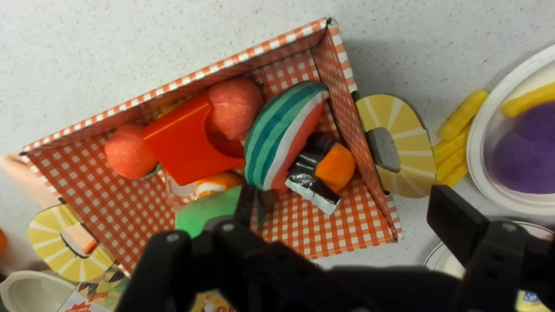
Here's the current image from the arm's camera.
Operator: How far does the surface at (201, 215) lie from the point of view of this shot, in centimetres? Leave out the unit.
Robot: 27.5
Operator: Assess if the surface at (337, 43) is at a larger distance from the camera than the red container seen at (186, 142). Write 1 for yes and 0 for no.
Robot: 0
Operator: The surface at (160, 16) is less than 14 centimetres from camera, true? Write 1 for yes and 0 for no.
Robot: 0
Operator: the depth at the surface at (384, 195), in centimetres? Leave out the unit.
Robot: 23.5
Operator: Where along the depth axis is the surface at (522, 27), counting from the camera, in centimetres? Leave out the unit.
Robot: 25.6
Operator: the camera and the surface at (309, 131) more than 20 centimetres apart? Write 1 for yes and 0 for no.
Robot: 1
